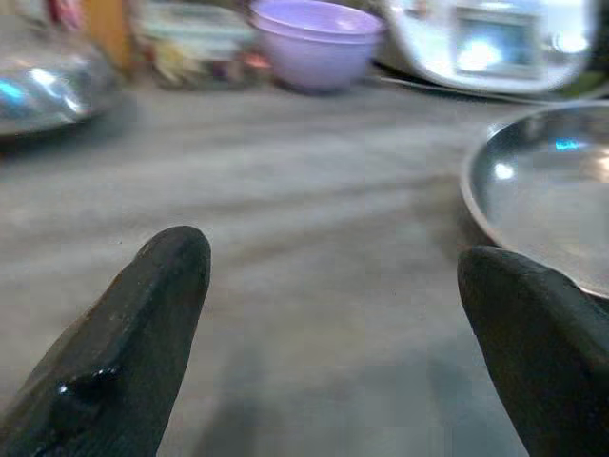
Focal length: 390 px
Input: Along the viewing direction, how far away is the point at (343, 269)? Roughly is fine. Reply in plain English.
Output: The image puts the point at (343, 269) at a depth of 0.20 metres.
Input: Length of the straight line joining the point at (333, 181) and the point at (487, 313)? Roughly is fine. Reply in plain English.
Output: Measured point to point, the point at (333, 181) and the point at (487, 313) are 0.19 metres apart.
Input: What's the range from the camera to the point at (487, 313)? Roughly is fine. Reply in plain English.
Output: Seen from the camera, the point at (487, 313) lies at a depth of 0.09 metres.
Input: Depth estimate for the point at (513, 403), please. Roughly is fine. Reply in plain English.
Output: Relative to the camera, the point at (513, 403) sits at a depth of 0.08 metres.
Input: distance from camera to the point at (382, 289)? Roughly is fine. Reply in plain English.
Output: The point at (382, 289) is at a depth of 0.19 metres.
Input: camera to the point at (542, 419) distance pls
Roughly is fine. Reply in plain English.
Output: The point at (542, 419) sits 0.07 metres from the camera.
